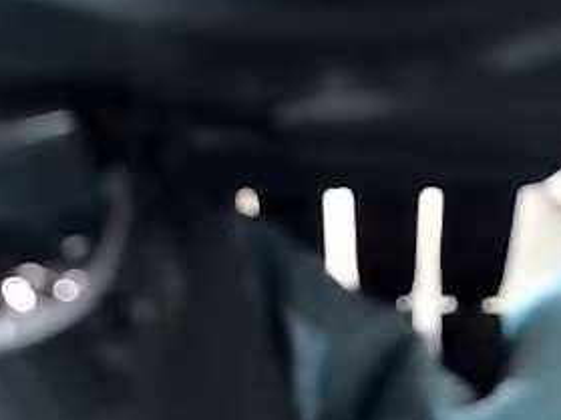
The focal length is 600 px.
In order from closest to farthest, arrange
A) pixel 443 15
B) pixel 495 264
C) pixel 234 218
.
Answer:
pixel 443 15
pixel 234 218
pixel 495 264

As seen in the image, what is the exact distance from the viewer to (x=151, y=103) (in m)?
0.069

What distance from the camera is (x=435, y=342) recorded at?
10.4 cm

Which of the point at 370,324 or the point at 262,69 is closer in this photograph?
the point at 262,69

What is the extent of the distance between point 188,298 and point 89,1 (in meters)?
0.030

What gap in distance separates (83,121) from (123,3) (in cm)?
1.4

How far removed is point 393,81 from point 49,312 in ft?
0.136

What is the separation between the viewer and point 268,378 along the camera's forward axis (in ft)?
0.252

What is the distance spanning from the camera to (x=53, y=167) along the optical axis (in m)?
0.067

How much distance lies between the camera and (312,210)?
9.2 centimetres

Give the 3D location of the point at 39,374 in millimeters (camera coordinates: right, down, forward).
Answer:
(-24, 17, 65)

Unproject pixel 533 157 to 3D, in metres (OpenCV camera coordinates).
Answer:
(0.030, -0.006, 0.071)

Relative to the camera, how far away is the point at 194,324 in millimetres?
71

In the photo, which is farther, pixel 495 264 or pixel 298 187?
pixel 495 264

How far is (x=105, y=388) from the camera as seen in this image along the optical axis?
0.066 m

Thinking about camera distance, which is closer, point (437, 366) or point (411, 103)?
point (411, 103)

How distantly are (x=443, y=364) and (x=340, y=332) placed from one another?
24 millimetres

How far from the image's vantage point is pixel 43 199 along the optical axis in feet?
0.229

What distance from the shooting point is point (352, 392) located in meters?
0.093

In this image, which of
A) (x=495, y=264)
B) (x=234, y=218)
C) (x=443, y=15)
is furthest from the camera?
(x=495, y=264)

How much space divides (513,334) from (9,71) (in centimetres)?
8.4

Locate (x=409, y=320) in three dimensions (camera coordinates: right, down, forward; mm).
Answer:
(21, 18, 96)
